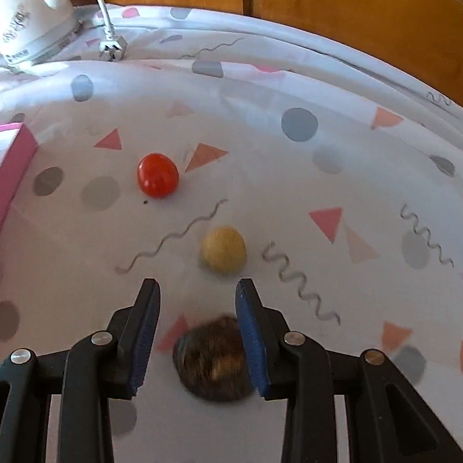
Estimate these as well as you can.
the small yellow fruit at column 224, row 255 width across: 28 mm
the small red tomato at column 157, row 174 width, estimated: 29 mm
which farther the small yellow fruit at column 224, row 255 vs the small red tomato at column 157, row 174: The small red tomato
the small red tomato at column 157, row 174 → the small yellow fruit at column 224, row 255 length: 70 mm
